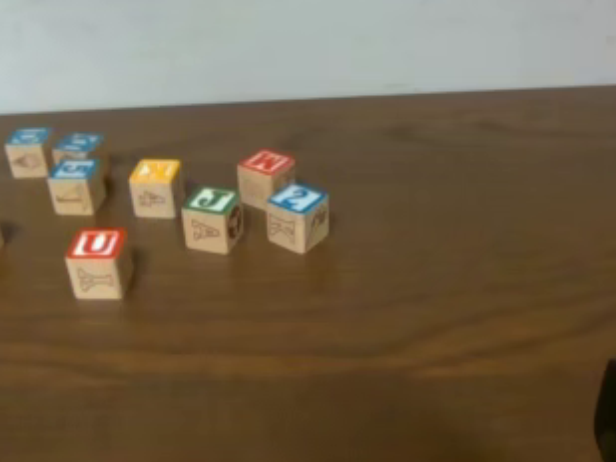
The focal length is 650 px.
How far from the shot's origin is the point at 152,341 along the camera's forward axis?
348mm

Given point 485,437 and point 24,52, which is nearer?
point 485,437

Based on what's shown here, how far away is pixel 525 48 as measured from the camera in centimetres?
60.4

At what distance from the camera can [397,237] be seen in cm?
42.7

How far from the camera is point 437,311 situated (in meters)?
0.37

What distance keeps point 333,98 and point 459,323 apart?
0.32 m

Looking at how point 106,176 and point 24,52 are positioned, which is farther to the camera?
point 24,52

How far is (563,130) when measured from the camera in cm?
55.3

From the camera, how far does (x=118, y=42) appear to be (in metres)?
0.58

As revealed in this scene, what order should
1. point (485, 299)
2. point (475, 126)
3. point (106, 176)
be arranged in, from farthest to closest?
point (475, 126)
point (106, 176)
point (485, 299)

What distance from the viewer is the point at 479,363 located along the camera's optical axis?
336 mm

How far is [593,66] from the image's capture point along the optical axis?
618 millimetres

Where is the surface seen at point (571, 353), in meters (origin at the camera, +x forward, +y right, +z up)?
(0.342, 0.132, -0.061)

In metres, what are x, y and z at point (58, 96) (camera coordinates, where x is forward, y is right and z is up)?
(0.603, -0.242, 0.131)

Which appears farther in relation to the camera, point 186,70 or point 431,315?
point 186,70

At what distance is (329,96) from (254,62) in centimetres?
8.0

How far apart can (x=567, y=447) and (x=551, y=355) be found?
56mm

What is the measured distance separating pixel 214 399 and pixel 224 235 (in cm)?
12.0

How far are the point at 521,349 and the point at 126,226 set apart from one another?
0.857 ft

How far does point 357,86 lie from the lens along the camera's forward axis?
24.24 inches

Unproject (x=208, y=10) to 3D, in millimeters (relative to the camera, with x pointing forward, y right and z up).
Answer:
(566, -90, 198)

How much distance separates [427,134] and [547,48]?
0.511 feet

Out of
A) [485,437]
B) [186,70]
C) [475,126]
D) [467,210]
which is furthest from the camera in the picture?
[186,70]
